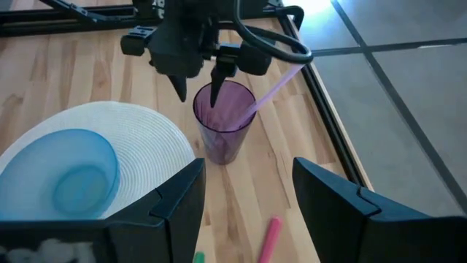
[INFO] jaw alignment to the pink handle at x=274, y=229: Right 6.1 centimetres; down 24.3 centimetres
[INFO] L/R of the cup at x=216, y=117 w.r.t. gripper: Left
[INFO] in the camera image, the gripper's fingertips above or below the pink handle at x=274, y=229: Above
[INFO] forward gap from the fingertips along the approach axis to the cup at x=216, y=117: 28.6 centimetres
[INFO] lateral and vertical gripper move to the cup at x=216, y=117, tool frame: Left 3.8 centimetres; down 6.5 centimetres
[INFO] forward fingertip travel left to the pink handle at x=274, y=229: 22.4 centimetres
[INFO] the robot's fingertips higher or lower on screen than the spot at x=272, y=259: Higher
